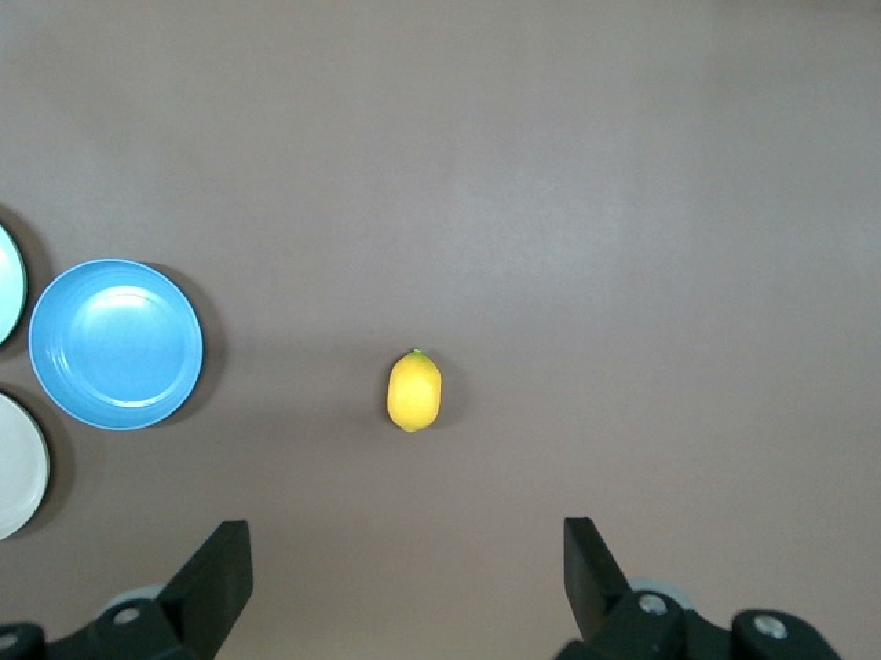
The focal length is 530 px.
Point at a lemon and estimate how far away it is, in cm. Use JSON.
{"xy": [415, 392], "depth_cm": 56.6}
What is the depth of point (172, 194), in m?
0.611
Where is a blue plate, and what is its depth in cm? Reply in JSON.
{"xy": [117, 343], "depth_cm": 61.8}
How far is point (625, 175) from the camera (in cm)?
60.6
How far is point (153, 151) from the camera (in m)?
0.606
